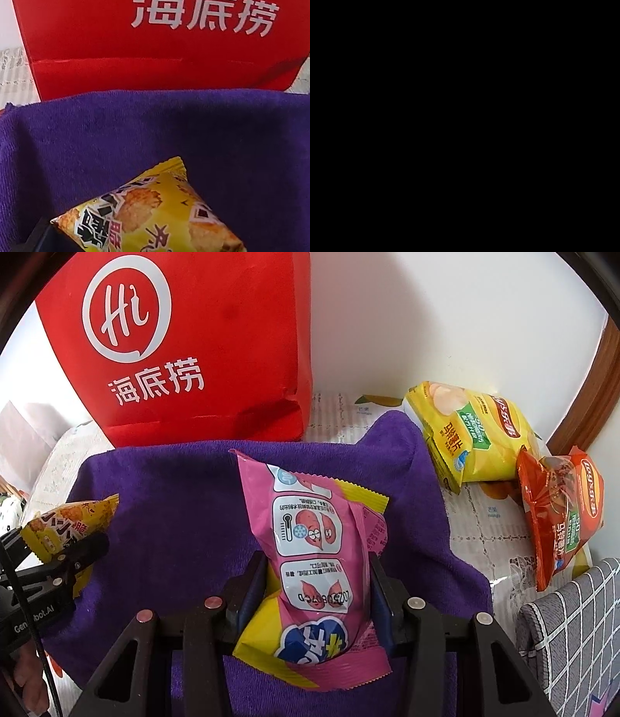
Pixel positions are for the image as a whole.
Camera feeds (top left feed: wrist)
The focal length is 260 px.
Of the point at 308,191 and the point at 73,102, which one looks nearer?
the point at 73,102

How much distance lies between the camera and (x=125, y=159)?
0.163 meters

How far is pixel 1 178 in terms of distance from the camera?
11.7 centimetres

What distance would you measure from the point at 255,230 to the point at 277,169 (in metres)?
0.053

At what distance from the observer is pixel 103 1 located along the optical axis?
0.421ft

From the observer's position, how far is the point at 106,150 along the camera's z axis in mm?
160

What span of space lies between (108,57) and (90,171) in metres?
0.073

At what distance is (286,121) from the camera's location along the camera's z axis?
199mm

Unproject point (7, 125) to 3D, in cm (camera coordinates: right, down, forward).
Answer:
(-8.6, -0.2, 13.6)

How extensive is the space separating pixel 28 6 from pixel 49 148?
85 mm

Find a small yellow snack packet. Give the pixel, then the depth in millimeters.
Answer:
[159,234], 76 millimeters

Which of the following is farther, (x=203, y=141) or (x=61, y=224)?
(x=203, y=141)

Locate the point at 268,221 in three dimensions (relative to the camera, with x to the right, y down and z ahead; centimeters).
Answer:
(8.0, 6.3, 16.0)

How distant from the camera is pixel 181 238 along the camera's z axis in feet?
0.243

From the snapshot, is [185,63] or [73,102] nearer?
[73,102]

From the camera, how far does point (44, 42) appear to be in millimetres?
143

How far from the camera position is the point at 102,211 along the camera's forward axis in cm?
8.5

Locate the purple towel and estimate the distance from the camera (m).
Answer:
(274, 157), 0.189 m

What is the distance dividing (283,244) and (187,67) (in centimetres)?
13.9
